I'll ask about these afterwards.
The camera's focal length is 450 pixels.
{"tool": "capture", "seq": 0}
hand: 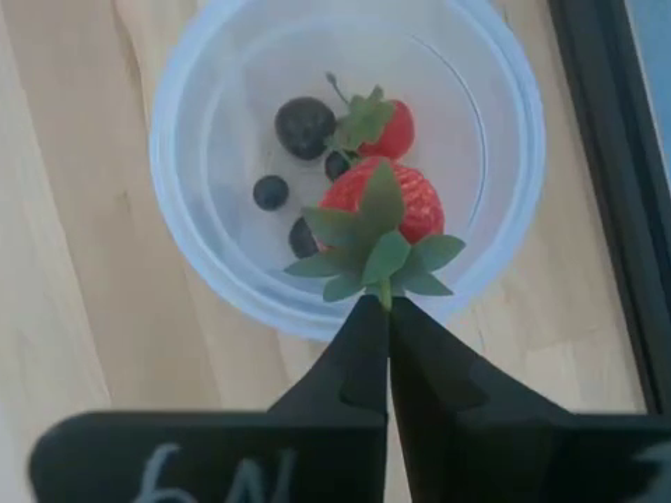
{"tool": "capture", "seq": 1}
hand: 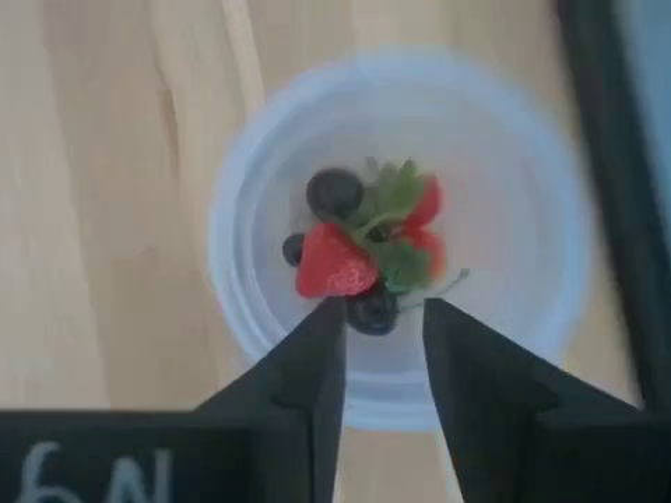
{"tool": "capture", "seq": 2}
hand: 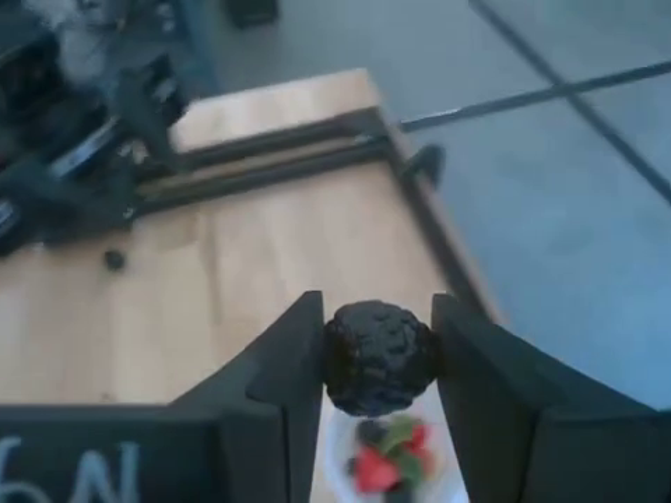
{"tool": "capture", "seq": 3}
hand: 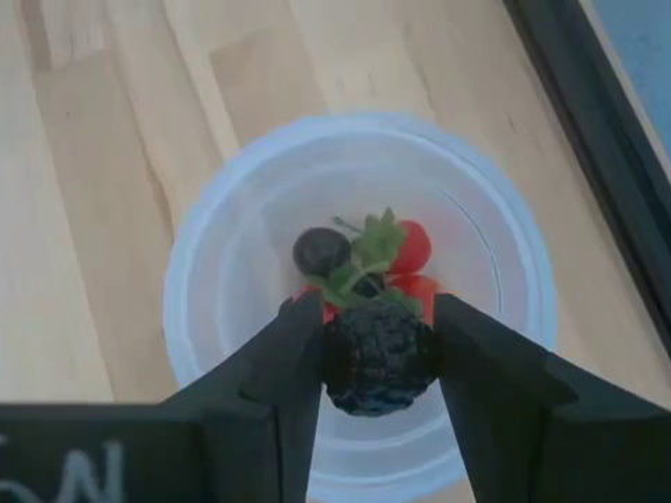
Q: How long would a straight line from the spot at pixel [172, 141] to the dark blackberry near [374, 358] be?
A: Roughly 17 centimetres.
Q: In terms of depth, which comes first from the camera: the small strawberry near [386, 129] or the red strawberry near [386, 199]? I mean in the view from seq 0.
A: The red strawberry.
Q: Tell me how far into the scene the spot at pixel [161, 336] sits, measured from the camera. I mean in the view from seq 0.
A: Roughly 20 centimetres.
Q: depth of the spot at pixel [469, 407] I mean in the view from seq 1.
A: Roughly 8 centimetres.
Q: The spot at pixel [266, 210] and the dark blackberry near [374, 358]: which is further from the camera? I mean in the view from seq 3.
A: The spot at pixel [266, 210].
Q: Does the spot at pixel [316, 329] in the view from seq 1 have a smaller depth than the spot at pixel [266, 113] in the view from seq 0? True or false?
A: True.
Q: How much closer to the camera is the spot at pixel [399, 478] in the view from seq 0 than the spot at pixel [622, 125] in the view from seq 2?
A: 158 centimetres.
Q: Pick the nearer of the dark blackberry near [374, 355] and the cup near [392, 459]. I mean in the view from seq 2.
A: The dark blackberry.
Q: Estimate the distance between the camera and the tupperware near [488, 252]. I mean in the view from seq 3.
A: Roughly 13 centimetres.
